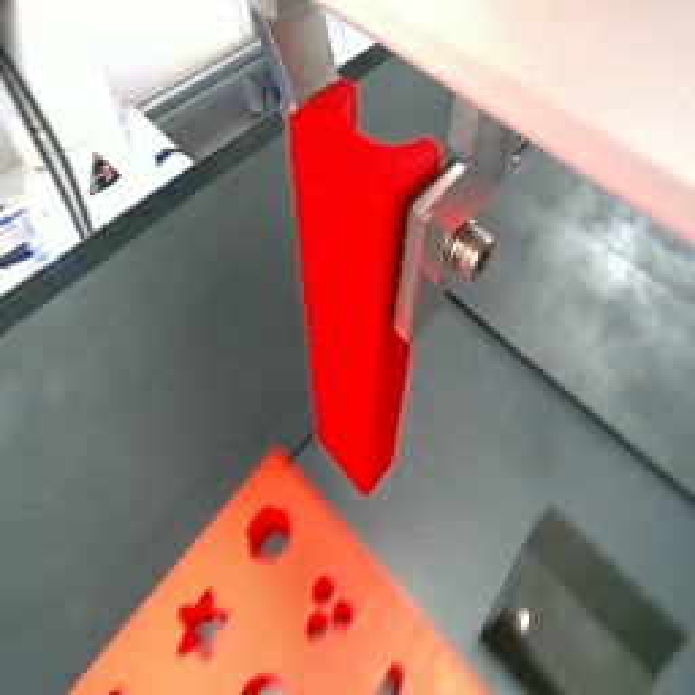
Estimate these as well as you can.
Which one is deeper in the image, pixel (590, 88) or pixel (61, 506)?
Answer:
Pixel (61, 506)
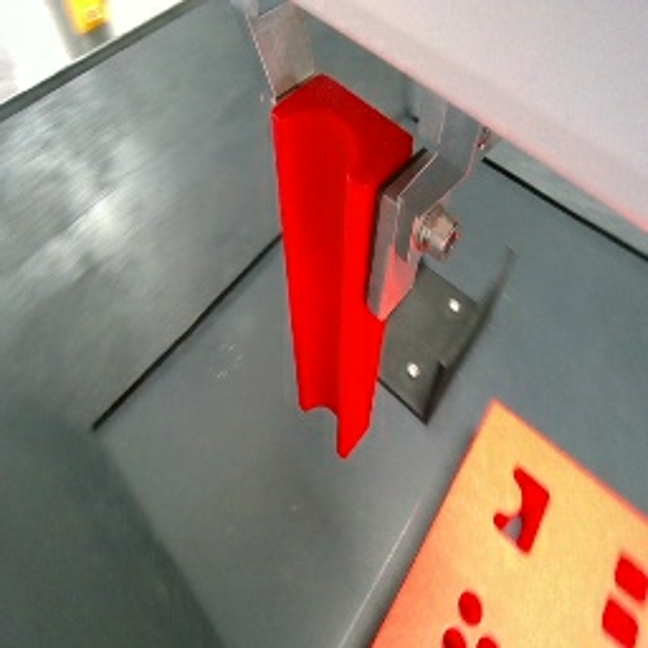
Which one is deeper in the image, pixel (320, 127) or pixel (89, 380)?
Answer:
Pixel (89, 380)
